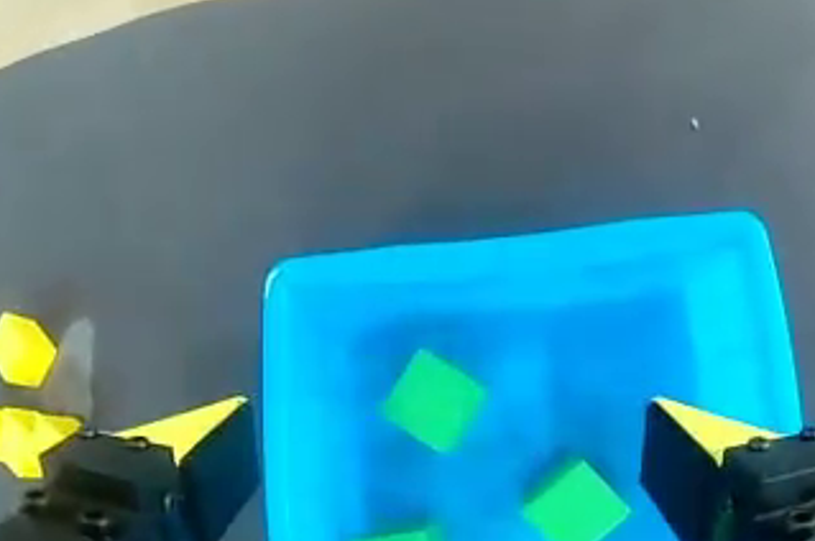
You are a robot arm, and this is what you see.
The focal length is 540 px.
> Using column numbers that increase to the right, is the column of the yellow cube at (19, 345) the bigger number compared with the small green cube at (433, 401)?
no
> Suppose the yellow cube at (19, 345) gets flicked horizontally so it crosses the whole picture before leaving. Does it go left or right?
right
